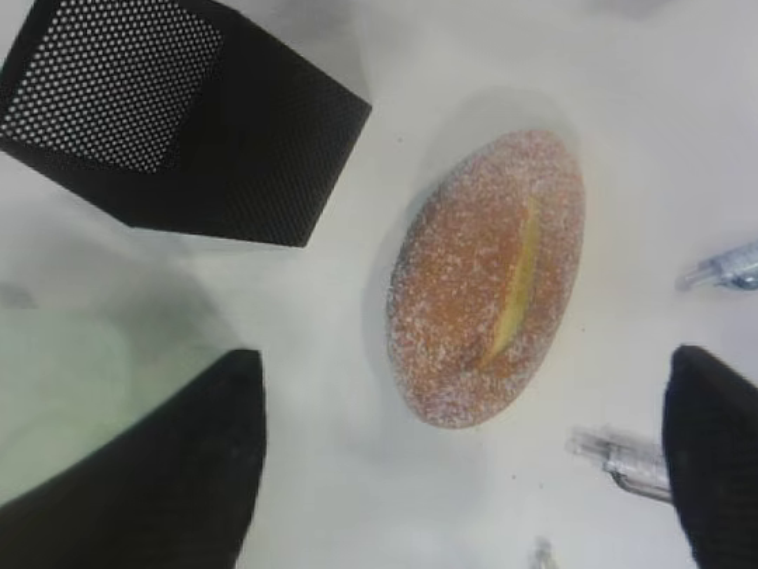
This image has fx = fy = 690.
(1) Let me know the depth of the bread. Give it in centimeters.
Solution: 22.4 centimeters
(2) The bread: how wide (centimeters)?
Solution: 5.9 centimeters
(3) The bread: how long (centimeters)?
Solution: 11.2 centimeters
